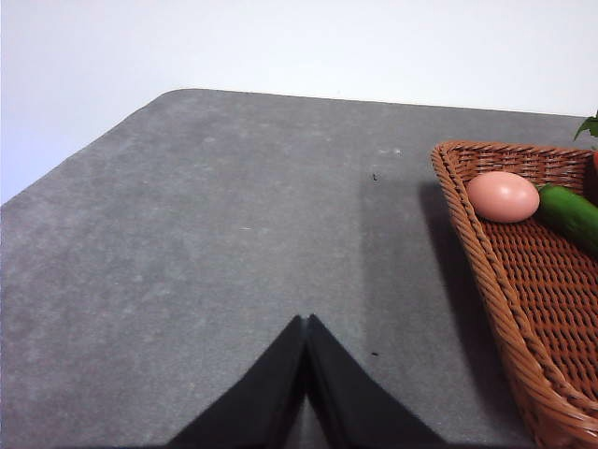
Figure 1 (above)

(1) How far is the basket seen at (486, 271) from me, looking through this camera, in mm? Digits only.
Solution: 239
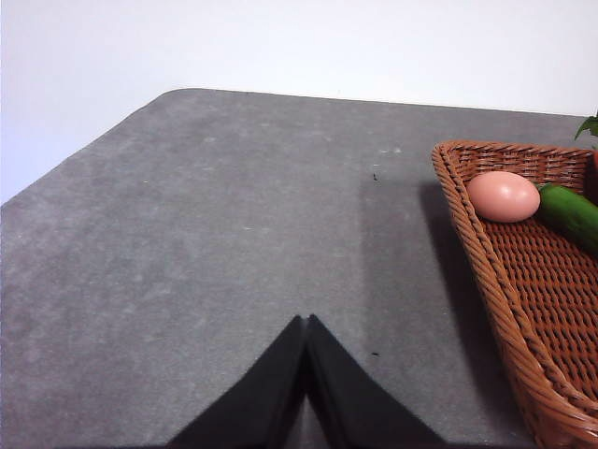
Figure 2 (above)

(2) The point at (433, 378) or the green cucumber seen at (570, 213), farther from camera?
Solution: green cucumber seen at (570, 213)
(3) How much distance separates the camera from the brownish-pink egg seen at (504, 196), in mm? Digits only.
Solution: 357
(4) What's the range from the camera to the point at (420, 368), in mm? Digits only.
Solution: 259
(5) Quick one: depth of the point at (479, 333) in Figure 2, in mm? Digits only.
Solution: 284
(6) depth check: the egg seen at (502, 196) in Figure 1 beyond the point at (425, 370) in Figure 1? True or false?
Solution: True
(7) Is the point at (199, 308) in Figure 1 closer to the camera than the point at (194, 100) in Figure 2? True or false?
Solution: True
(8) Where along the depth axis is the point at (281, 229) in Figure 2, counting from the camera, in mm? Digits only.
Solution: 379
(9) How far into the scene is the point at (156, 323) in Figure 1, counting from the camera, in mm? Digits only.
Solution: 281
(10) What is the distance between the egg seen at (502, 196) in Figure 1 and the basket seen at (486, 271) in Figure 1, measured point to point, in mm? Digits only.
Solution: 144
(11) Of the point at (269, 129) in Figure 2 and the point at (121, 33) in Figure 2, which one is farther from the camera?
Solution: point at (121, 33) in Figure 2
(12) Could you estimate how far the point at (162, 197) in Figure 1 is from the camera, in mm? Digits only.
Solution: 418
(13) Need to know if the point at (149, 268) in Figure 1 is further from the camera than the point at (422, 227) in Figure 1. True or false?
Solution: False
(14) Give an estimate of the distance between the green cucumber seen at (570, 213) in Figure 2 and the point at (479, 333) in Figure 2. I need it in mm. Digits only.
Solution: 142
